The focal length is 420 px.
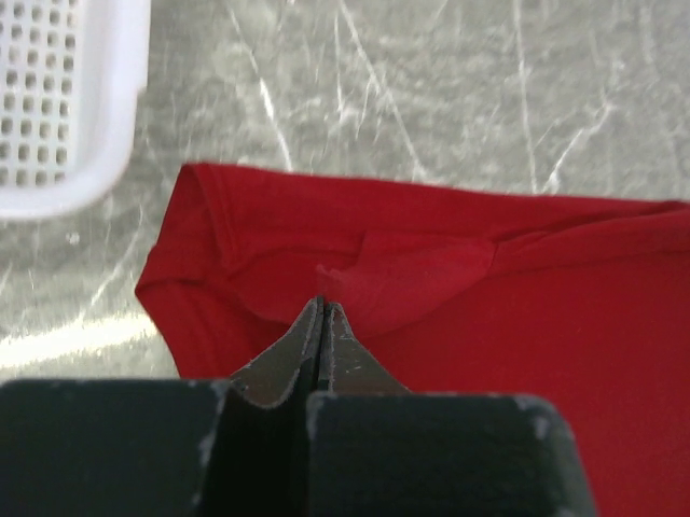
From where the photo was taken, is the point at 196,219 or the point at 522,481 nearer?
the point at 522,481

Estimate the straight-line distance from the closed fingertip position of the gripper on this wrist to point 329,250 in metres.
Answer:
0.16

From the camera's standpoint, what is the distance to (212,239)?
0.897 ft

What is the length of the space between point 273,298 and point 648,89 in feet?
1.72

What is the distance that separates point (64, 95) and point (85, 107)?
14 mm

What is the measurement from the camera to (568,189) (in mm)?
418

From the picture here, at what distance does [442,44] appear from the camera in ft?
1.30

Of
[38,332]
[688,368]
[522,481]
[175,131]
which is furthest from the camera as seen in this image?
[688,368]

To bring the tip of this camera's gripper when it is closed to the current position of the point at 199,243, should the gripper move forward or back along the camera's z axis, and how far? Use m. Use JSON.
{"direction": "forward", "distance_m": 0.120}

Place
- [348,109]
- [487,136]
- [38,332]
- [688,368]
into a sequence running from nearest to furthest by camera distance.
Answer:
[38,332] → [348,109] → [487,136] → [688,368]

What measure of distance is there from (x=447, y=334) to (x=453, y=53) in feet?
0.87

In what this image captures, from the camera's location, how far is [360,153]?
0.34 m

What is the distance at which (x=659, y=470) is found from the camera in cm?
38.2

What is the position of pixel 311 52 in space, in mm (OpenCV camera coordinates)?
(-26, -170, 341)

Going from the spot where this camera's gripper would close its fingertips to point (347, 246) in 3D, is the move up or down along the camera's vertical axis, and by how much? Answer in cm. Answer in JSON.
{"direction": "up", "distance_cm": 2.9}

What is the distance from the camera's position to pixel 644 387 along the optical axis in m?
0.40

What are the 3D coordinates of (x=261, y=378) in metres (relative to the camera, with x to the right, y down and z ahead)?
(-0.016, 0.022, 0.081)

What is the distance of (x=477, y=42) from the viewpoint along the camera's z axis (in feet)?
1.35

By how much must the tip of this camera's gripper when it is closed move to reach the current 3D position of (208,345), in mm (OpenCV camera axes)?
(-78, 35, 114)

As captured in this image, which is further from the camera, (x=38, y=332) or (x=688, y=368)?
(x=688, y=368)

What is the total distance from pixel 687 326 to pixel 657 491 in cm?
17.0

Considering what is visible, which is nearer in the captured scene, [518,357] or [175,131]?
[175,131]

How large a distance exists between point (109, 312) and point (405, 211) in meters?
0.22

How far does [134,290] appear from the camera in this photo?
260 mm

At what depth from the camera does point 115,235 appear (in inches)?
10.34

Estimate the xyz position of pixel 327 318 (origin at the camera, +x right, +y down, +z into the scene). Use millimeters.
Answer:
(-5, 17, 127)

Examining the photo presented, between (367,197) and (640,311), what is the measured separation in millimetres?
309
